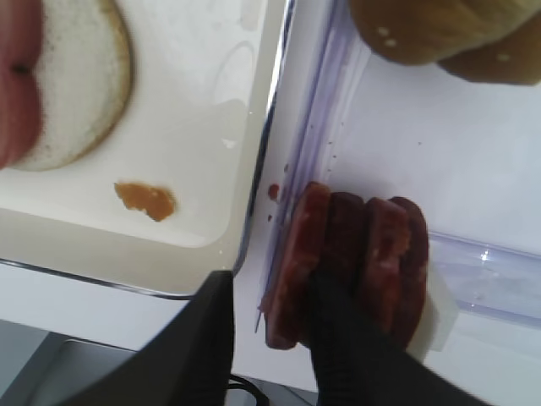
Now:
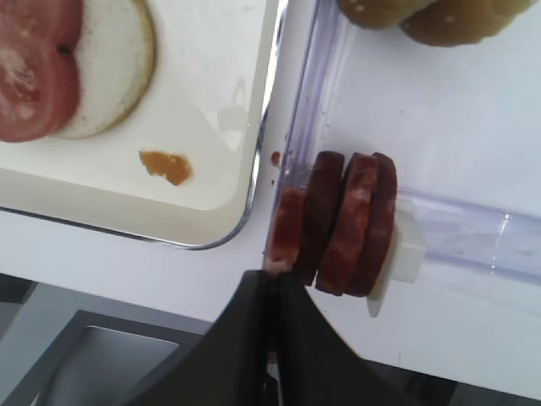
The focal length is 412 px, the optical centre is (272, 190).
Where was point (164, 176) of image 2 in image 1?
[144, 211]
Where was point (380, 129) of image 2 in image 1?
[396, 163]
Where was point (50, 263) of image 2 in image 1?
[16, 301]
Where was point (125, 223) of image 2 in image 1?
[98, 267]
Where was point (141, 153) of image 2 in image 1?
[117, 185]
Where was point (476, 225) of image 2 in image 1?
[500, 269]
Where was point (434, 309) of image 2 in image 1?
[447, 357]
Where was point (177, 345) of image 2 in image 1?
hidden
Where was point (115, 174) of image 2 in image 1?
[87, 207]
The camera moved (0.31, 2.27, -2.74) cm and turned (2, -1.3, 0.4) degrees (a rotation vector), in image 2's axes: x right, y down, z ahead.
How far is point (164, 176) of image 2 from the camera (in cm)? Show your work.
Match in image 1: (144, 211)
Lens distortion: small
Corrected for the turn = (144, 211) rotated by (-2, 1.3, -0.4) degrees = (154, 226)
Disparity in y = 226 - 176 = 50 px
Pixels from centre = 226 - 190 = 36 px
Depth = (focal length * move down - pixels from centre * move ahead) / disparity = (412 * 2.27 - 36 * (-2.74)) / 50 = (935.24 - (-98.64)) / 50 = 1033.88 / 50 = 20.7 cm
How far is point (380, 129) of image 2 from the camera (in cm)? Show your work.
Match in image 1: (396, 163)
Lens distortion: small
Corrected for the turn = (396, 163) rotated by (-2, 1.3, -0.4) degrees = (406, 176)
Disparity in y = 176 - 129 = 47 px
Pixels from centre = 176 - 190 = -14 px
Depth = (focal length * move down - pixels from centre * move ahead) / disparity = (412 * 2.27 - (-14) * (-2.74)) / 47 = (935.24 - 38.36) / 47 = 896.88 / 47 = 19.1 cm
